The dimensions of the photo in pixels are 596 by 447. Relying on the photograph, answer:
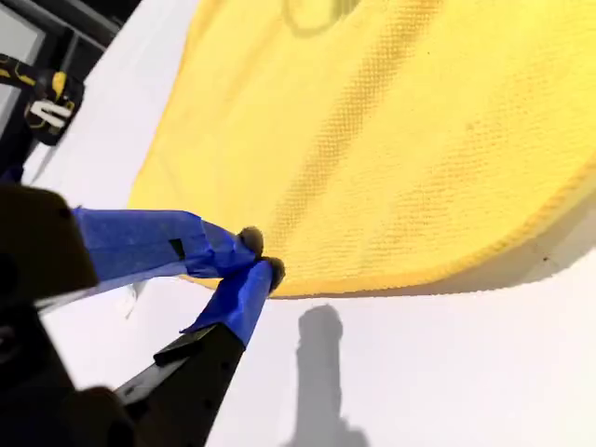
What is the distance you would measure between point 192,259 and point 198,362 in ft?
0.083

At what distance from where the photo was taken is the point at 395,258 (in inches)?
5.84

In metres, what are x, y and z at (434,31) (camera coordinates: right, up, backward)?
(0.054, 0.078, -0.171)

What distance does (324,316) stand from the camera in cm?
16.8

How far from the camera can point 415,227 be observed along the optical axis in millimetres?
146

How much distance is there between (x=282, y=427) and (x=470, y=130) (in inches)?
5.06

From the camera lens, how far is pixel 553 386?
10.8 cm

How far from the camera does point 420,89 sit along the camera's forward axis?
169mm

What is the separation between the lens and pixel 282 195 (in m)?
0.201

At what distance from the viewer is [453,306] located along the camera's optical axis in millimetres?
133

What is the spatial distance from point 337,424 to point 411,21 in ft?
0.524

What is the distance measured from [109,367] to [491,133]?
263mm

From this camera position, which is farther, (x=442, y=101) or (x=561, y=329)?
(x=442, y=101)

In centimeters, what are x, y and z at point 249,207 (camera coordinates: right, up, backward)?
(-2.8, 0.8, -22.2)

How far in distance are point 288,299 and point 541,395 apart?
10.3cm

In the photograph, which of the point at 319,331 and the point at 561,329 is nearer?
the point at 561,329

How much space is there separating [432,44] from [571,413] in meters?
0.137

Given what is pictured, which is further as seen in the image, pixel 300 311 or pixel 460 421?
pixel 300 311

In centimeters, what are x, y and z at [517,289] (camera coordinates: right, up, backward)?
(6.2, -1.9, -12.2)

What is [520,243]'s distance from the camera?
0.406 feet

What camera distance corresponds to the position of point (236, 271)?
0.122 m
